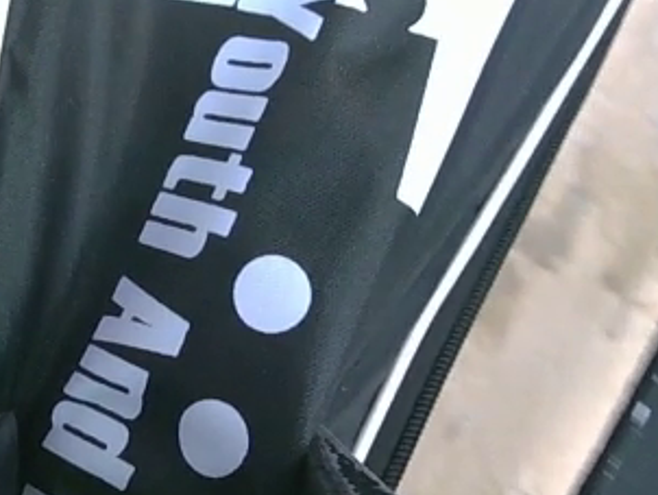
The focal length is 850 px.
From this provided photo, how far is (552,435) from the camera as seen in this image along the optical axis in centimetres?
28.8

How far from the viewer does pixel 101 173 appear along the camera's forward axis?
0.477 feet

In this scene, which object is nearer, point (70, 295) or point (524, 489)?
point (70, 295)

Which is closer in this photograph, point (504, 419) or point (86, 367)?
point (86, 367)

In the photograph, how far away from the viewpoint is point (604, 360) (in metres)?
0.309

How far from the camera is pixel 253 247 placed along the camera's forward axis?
138 mm

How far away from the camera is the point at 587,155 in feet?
0.956

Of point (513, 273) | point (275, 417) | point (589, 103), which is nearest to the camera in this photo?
point (275, 417)

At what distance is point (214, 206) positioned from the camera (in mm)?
141

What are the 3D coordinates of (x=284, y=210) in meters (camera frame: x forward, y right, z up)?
(0.139, -0.007, 0.006)

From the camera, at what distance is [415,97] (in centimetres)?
14.8

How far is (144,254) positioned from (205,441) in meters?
0.033

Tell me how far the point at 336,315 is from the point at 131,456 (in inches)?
1.61

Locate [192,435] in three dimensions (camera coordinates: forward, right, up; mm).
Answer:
(135, -22, -30)

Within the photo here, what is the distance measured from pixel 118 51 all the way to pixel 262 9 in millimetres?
26

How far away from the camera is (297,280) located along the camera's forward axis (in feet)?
0.449

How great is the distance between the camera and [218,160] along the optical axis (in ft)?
0.470

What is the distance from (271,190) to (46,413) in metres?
0.054

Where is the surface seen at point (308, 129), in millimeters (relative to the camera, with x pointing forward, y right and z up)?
(142, -4, 19)

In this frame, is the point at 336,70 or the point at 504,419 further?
the point at 504,419

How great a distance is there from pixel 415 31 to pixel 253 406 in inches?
2.69

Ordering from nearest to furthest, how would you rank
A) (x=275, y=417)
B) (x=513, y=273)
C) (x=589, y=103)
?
(x=275, y=417), (x=513, y=273), (x=589, y=103)

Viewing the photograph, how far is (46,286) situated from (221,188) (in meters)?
0.035
